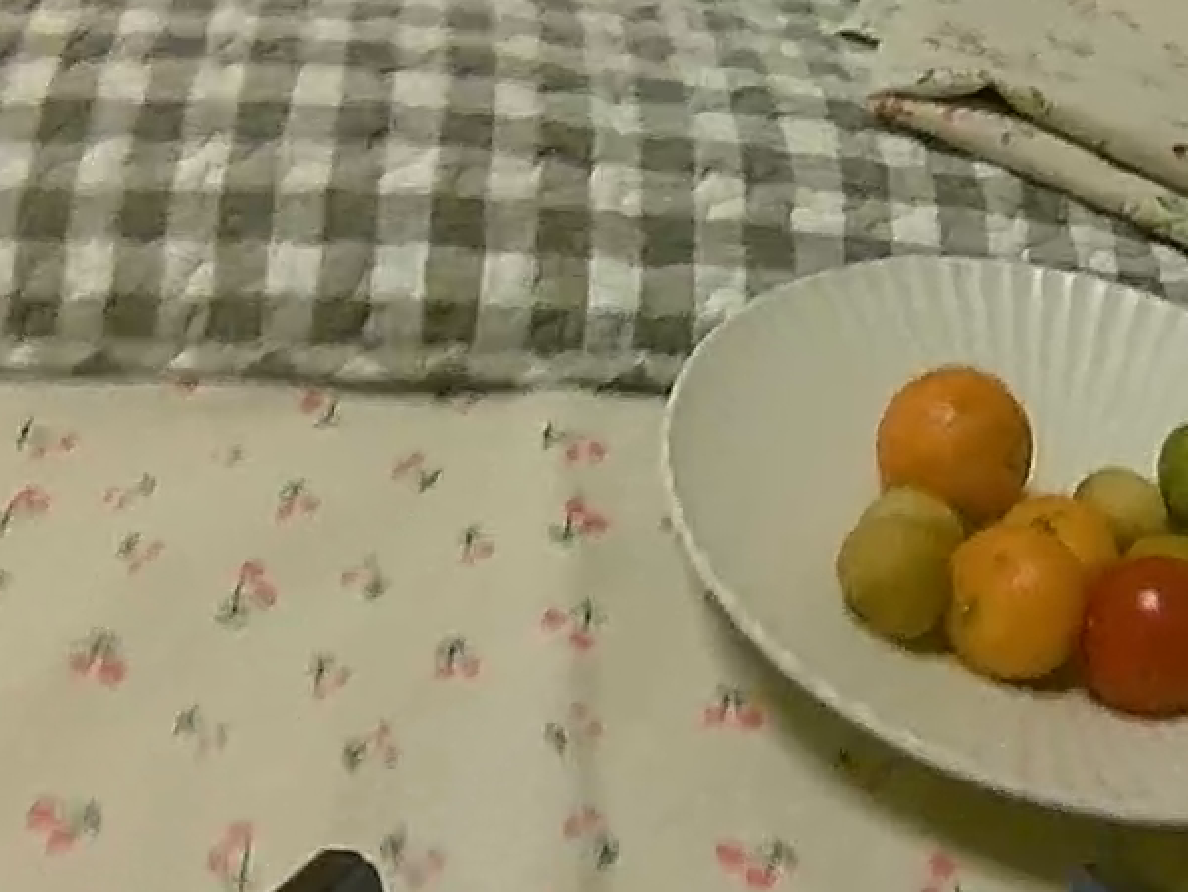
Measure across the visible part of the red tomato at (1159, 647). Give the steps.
Physical size ≈ 4.0 cm
Edge pixels: (1159, 546), (1159, 717)
Size in the image = 717 - 546 = 171 px
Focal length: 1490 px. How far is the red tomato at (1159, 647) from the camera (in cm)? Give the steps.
Distance = focal length * physical size / size in the image = 1490 * 4.0 / 171 = 34.9 cm
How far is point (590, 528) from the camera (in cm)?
38.0
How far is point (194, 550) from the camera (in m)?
0.36
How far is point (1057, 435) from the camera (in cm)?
42.2
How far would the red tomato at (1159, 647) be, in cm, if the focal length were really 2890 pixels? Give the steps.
Distance = focal length * physical size / size in the image = 2890 * 4.0 / 171 = 67.6 cm
